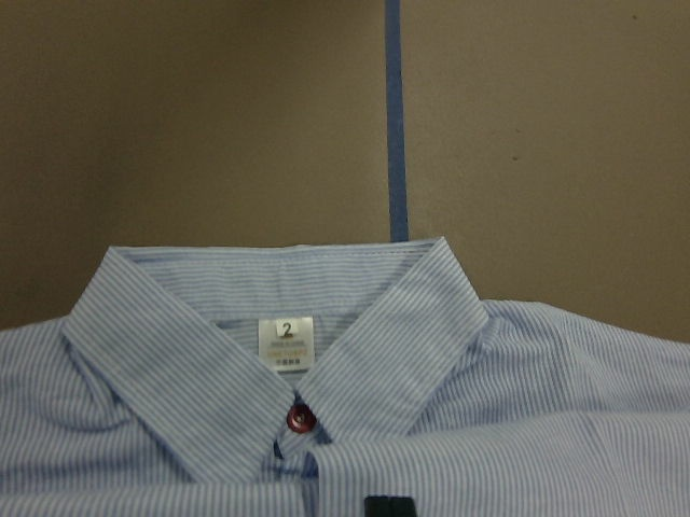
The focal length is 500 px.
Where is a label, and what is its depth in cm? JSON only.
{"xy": [286, 338], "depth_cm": 23.2}
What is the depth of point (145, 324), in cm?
21.7
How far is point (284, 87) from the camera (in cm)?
28.6
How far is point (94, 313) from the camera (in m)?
0.215
